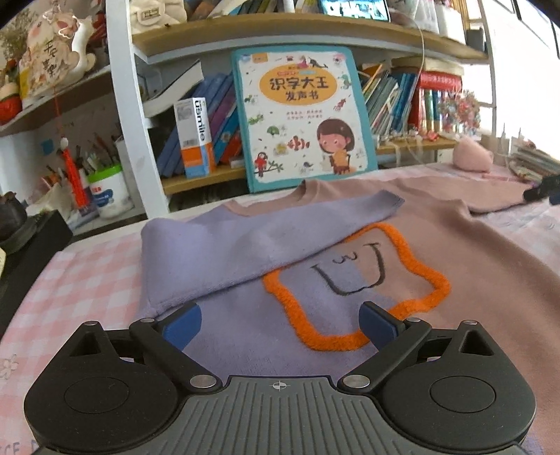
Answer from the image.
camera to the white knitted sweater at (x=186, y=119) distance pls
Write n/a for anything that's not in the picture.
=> n/a
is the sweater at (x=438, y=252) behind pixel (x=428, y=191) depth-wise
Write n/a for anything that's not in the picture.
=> no
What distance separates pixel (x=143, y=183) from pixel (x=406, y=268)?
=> approx. 41.0 centimetres
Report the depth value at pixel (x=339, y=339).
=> approx. 15.8 centimetres
